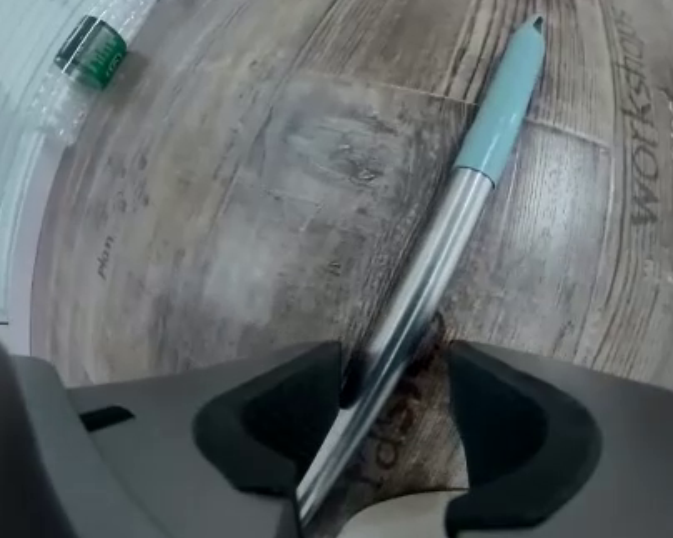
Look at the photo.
Query: Determine whether pixel [463, 385] is positioned farther from the camera than pixel [260, 307].
Result: no
Query: So how far is pixel [340, 174] from pixel [289, 333] in inches?
Result: roughly 3.3 inches
Query: Is pixel [340, 174] at less than 2 inches from the camera?
Result: no
Query: Pixel [289, 333] — depth in inches?
Result: roughly 5.1 inches
Query: How far is pixel [592, 360] from me, looking through this camera in inches?
Result: roughly 3.2 inches
